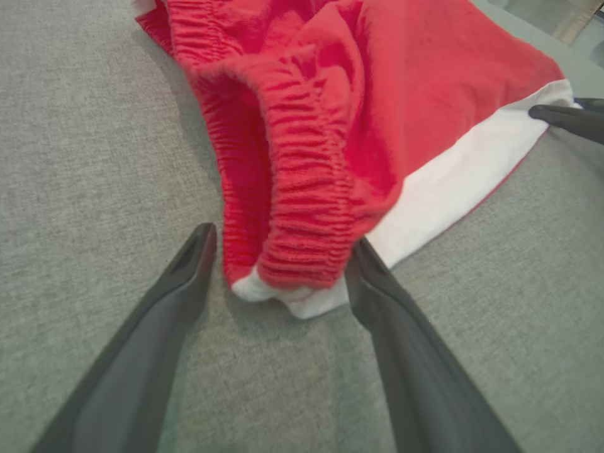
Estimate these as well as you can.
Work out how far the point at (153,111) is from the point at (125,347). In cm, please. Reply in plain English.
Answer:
10.3 centimeters or so.
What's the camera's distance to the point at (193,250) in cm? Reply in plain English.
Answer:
The depth is 8.8 centimeters.
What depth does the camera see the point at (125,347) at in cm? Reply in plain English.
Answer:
Roughly 6.0 centimeters from the viewpoint.
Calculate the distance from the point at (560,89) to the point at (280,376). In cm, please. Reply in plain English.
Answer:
Roughly 26.1 centimeters in a straight line.
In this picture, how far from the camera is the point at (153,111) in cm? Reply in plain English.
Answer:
Approximately 12.4 centimeters.
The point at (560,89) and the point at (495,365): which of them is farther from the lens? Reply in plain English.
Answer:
The point at (560,89).
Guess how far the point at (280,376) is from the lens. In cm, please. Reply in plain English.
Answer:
It's about 9.0 centimeters away.
